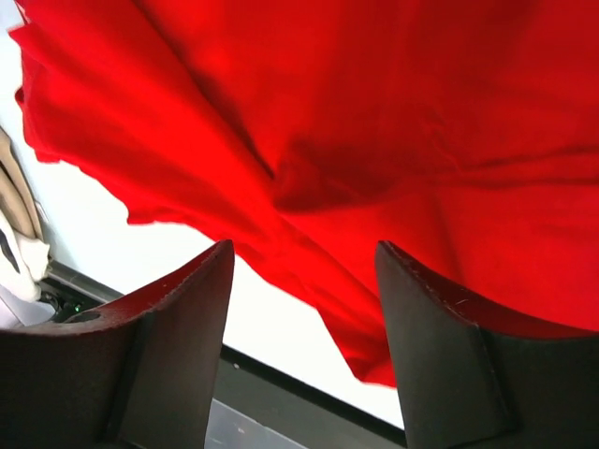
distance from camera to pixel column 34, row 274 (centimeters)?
39.4

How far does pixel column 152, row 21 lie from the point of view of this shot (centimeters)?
19.8

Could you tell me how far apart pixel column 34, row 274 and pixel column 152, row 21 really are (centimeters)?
34.2

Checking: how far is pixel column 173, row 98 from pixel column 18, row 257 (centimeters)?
30.2

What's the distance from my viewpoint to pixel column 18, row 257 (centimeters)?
37.2

